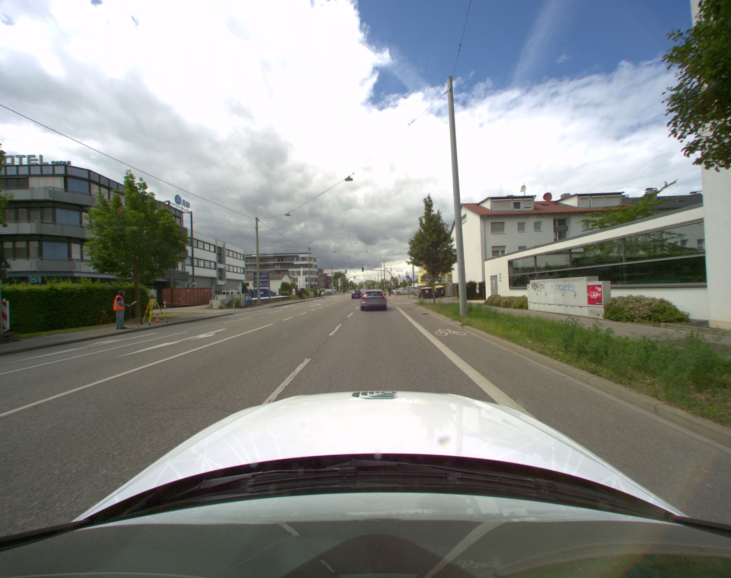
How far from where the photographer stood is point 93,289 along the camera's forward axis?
1536 cm

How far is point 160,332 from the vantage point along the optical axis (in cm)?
1142

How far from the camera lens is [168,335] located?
32.5 feet

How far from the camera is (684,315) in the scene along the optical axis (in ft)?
28.1

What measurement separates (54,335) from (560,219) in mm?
42680

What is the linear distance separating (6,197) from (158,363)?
1182cm

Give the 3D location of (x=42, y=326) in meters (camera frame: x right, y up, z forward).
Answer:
(-15.93, -1.88, 13.29)

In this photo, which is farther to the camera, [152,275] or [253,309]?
[253,309]

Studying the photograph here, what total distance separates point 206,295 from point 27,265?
16995 millimetres

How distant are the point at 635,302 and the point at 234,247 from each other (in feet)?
237

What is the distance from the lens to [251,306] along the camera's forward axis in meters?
30.1

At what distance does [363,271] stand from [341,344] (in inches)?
2236

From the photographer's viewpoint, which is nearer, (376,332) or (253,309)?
(376,332)

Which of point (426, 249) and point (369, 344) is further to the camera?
point (426, 249)

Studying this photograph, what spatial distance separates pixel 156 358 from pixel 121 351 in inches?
93.7

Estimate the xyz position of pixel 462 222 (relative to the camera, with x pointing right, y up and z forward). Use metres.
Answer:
(4.22, 2.92, 12.56)

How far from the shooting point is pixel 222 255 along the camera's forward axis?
202 ft

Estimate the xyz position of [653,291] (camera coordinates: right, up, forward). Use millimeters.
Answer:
(10703, -168, 10359)

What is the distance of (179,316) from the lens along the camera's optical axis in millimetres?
18566

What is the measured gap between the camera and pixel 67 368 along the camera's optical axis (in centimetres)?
554

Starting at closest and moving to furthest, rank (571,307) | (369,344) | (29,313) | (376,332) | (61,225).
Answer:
(369,344) → (376,332) → (571,307) → (29,313) → (61,225)

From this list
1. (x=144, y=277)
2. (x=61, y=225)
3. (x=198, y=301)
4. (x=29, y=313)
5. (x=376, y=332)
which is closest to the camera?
(x=376, y=332)

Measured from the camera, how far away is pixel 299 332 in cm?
969
